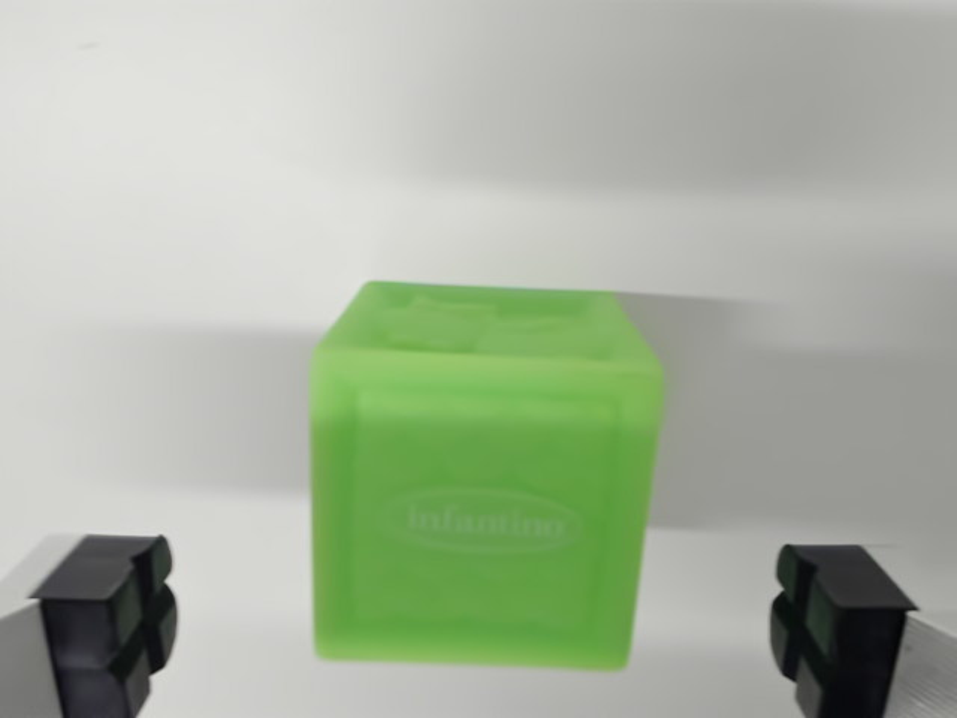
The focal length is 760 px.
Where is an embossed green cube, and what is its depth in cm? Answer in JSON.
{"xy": [486, 419], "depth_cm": 10.8}
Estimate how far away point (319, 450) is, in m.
0.11
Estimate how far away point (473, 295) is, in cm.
14.8
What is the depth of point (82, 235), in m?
0.15
